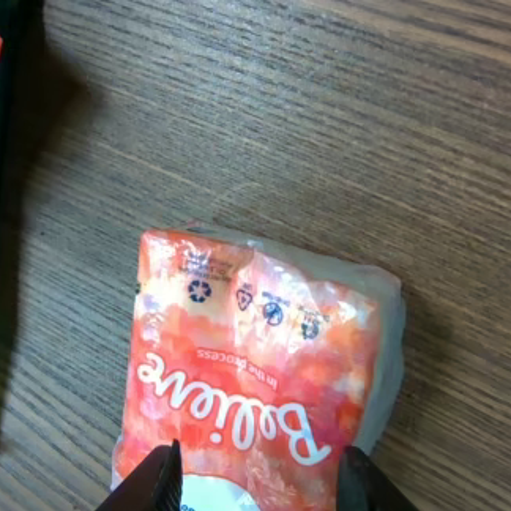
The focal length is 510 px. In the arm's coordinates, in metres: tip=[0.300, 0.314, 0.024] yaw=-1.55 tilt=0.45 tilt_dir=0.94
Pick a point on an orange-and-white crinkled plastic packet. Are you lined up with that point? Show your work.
Orange-and-white crinkled plastic packet: at (265, 377)
Spot straight below the gripper: (271, 451)
Error right in the picture ≈ -0.002 m
Error up in the picture ≈ 0.015 m
Picture right, in the arm's axes = (cos(yaw), sin(yaw)) = (cos(-1.55), sin(-1.55)) = (0.021, -1.000)
Picture up, in the arm's axes = (-sin(yaw), cos(yaw)) = (1.000, 0.021)
Move = error right × picture right + error up × picture up = -0.002 × (0.021, -1.000) + 0.015 × (1.000, 0.021) = (0.015, 0.002) m
Target = tip + move = (0.300, 0.314) + (0.015, 0.002) = (0.315, 0.316) m
Distance to move = √(0.015² + 0.002²) = 0.015 m
Lined up (within 0.02 m)? 0.015 < 0.02, so yes
